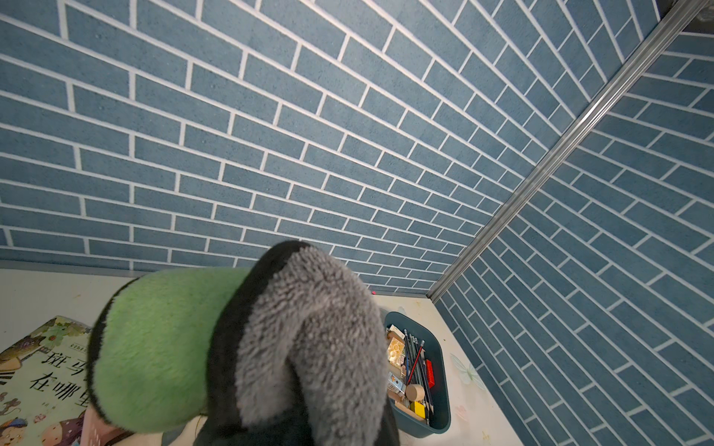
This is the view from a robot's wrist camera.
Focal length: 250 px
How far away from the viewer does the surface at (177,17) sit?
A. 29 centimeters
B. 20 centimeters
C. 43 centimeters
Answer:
A
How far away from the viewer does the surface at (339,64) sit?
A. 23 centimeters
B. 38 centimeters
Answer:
B
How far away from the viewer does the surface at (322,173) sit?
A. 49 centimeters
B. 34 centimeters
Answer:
A
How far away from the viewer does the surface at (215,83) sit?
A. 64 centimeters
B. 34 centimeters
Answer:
B
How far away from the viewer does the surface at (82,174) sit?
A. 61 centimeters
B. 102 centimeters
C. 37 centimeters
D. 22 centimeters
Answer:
C
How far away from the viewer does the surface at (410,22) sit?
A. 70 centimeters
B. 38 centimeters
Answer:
B
